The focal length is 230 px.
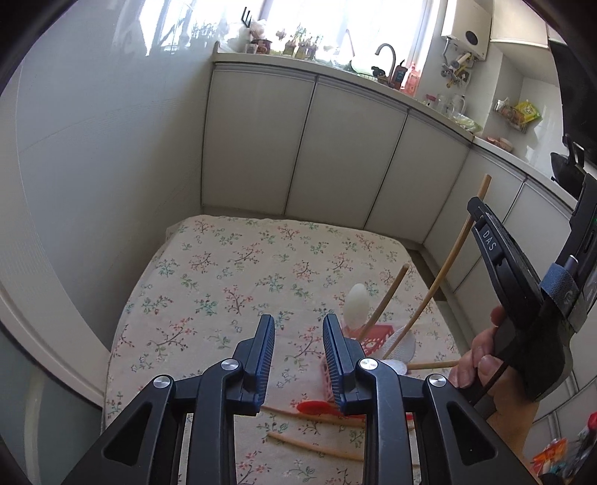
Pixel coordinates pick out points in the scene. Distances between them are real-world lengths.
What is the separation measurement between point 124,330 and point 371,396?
0.333 metres

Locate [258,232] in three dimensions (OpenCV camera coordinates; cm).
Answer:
(-9.3, -6.8, 51.4)

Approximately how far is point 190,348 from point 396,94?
1038mm

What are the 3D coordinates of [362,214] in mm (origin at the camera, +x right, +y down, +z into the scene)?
(303, -232, 1080)

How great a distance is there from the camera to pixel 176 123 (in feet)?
1.726

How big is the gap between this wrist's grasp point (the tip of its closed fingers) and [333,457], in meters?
0.234

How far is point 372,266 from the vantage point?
1.718 ft

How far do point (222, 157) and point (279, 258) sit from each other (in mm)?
647

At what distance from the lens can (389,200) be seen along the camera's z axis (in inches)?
40.59

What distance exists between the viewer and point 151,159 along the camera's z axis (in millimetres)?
461

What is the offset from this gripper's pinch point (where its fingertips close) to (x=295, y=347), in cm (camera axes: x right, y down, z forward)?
(-0.6, 9.6, 20.4)

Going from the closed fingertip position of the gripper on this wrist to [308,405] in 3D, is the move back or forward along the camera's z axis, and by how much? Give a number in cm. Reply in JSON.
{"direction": "forward", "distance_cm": 12.1}

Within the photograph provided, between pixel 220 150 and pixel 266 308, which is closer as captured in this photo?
pixel 266 308

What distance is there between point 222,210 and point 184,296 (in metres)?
0.769

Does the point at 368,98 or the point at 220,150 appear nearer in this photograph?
the point at 368,98

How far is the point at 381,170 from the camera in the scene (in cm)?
92.6

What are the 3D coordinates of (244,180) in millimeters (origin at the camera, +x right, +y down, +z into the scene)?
(-241, -356, 937)

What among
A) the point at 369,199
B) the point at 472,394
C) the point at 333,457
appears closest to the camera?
the point at 472,394

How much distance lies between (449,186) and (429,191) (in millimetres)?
133

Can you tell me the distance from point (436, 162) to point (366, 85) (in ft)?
1.627

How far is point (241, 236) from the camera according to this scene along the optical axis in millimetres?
496

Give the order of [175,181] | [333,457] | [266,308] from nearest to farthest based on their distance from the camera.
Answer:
[333,457], [266,308], [175,181]

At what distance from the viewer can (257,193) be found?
0.987 metres

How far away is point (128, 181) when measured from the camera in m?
0.387

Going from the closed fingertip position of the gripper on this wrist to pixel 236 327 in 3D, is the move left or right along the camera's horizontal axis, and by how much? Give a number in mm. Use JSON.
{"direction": "left", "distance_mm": 98}

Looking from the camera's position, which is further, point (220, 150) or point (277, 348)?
point (220, 150)

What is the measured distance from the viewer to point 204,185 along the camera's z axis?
37.00 inches
